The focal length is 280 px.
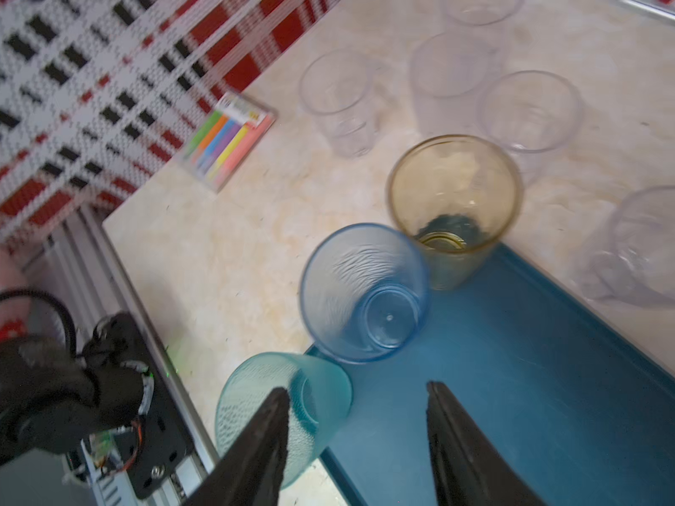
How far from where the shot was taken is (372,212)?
35.0 cm

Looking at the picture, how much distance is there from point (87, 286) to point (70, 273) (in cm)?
4.6

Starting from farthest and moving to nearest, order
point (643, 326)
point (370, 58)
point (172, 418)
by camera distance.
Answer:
1. point (370, 58)
2. point (172, 418)
3. point (643, 326)

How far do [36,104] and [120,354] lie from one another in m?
0.323

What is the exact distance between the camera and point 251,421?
0.079 m

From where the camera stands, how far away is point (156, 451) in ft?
1.060

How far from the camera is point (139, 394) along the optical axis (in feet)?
1.098

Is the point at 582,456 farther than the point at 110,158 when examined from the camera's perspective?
No

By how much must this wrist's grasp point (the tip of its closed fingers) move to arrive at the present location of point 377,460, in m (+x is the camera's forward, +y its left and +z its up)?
(0.173, -0.032, -0.133)

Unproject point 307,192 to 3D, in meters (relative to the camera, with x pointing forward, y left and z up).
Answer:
(0.384, 0.039, 0.076)

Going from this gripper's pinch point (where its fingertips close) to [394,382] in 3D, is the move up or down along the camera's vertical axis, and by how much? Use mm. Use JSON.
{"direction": "down", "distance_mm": 72}

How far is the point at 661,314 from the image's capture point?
0.243 metres

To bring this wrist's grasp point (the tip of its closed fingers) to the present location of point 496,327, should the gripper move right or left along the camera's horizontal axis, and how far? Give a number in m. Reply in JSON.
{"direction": "right", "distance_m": 0.152}

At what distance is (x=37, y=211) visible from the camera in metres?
0.469

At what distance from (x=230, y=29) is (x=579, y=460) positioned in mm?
672

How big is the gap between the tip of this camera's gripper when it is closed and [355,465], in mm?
226

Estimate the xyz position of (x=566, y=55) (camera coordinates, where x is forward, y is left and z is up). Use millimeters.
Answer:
(344, -296, 238)

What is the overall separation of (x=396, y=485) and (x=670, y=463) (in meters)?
0.220

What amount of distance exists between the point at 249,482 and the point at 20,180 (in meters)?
0.586

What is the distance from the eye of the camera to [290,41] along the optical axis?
0.544 metres

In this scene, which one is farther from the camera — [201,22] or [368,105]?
[201,22]

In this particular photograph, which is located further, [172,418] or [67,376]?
[172,418]

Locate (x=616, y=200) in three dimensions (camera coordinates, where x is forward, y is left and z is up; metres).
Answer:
(0.281, -0.296, 0.052)

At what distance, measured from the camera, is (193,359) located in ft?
1.169

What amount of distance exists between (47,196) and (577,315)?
719 mm

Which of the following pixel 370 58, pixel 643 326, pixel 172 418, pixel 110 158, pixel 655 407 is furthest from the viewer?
pixel 110 158

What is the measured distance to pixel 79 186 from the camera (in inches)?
18.97
